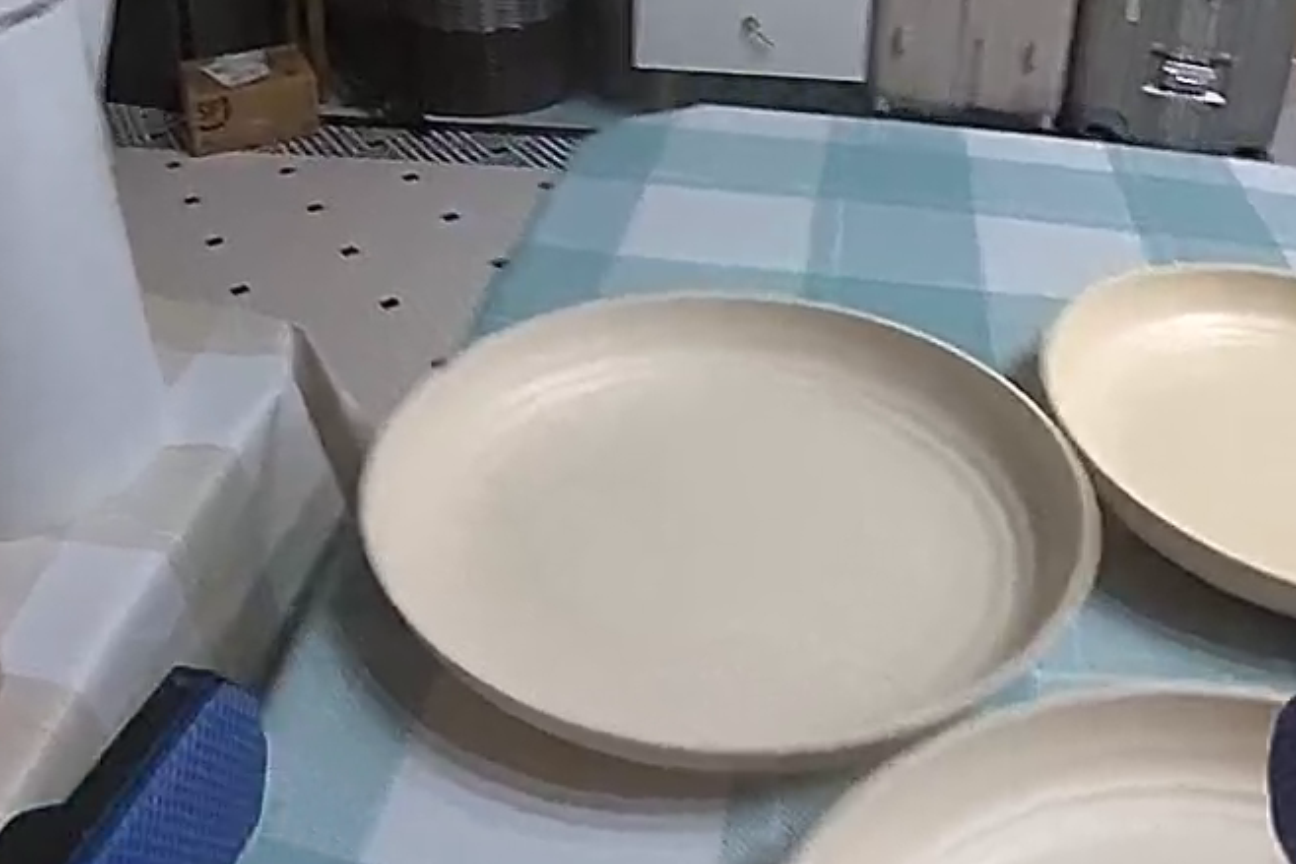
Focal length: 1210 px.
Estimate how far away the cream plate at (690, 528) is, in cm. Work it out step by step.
True size ≈ 20.7 cm
Edges: (363, 533), (1098, 533)
Size in pixels = 1098 − 363 = 735 px
Depth = focal length × true size / size in pixels = 1210 × 20.7 / 735 = 34.1 cm
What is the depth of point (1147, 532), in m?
0.345
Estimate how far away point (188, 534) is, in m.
0.505
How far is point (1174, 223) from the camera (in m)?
0.536
